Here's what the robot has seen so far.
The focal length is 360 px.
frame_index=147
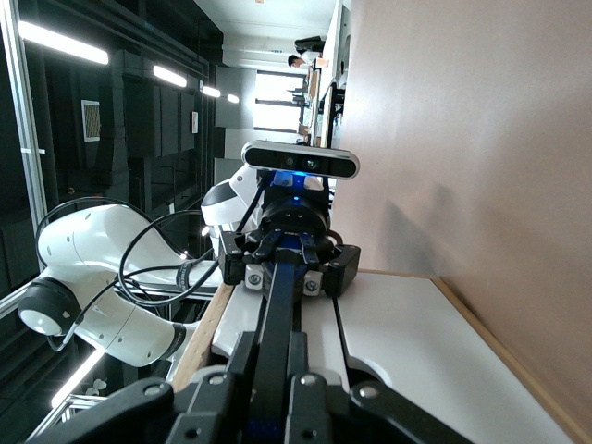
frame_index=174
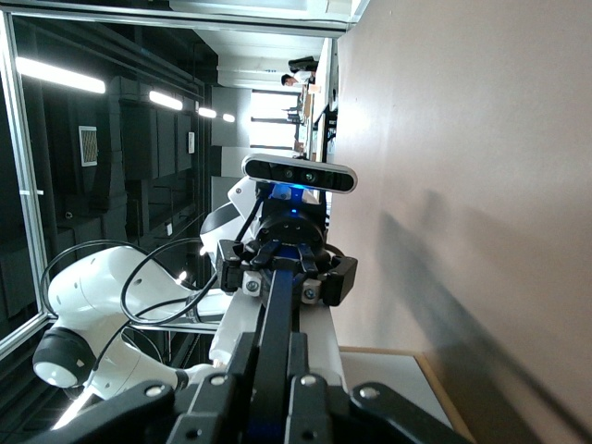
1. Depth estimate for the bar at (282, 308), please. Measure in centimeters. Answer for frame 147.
18.2
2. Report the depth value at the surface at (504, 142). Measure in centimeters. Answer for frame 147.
27.3
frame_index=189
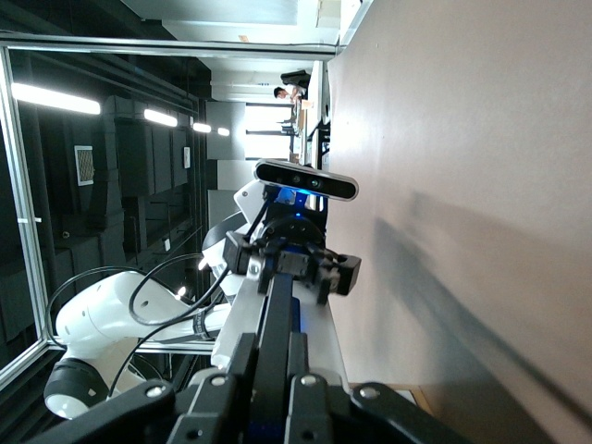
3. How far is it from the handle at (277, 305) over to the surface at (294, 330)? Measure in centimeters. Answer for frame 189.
1.7
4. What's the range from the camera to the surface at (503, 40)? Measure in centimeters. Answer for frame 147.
28.6
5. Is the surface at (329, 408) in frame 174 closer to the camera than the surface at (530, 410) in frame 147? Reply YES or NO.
YES.
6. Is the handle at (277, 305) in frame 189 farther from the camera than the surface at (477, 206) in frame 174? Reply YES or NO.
NO.
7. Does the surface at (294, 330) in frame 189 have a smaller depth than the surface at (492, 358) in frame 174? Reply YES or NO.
YES.
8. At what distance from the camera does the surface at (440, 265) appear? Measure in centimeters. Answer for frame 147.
37.4
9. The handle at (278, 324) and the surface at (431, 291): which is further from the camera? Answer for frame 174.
surface at (431, 291)
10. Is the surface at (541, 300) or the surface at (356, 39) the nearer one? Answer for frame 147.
surface at (541, 300)
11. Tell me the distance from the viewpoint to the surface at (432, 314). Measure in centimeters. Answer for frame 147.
28.0
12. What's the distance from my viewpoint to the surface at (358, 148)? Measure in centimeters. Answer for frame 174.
86.7
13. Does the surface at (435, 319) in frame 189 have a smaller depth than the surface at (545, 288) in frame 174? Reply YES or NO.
NO.
